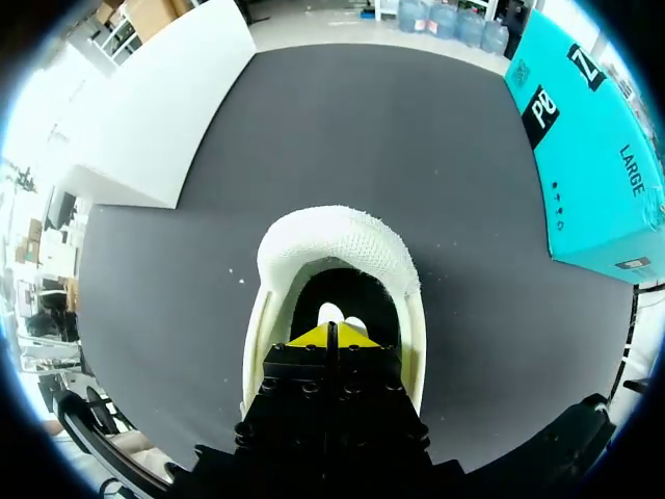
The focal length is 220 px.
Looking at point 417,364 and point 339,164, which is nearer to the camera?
point 417,364

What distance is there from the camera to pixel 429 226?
163mm

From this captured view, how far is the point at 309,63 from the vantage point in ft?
0.740

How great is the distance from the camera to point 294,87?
0.216m

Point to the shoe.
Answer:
[337, 240]

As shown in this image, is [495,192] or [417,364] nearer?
[417,364]

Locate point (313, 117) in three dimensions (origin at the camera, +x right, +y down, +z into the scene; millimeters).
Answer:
(-20, -131, 201)

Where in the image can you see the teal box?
(592, 157)

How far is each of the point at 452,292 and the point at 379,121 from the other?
6.71 inches

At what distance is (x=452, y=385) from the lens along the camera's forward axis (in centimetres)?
13.4

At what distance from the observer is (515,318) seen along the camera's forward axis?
0.444 feet

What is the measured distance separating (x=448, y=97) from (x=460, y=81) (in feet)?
0.174

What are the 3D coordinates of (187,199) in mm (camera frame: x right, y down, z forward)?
(-162, -51, 203)

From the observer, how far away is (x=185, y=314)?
0.578 ft

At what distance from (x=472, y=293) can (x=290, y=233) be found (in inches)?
6.15

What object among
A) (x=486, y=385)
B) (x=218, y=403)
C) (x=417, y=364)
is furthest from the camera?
(x=218, y=403)

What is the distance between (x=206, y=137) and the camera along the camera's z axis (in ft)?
0.719

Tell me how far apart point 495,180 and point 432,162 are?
0.068 meters

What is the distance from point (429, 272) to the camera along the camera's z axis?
0.156m
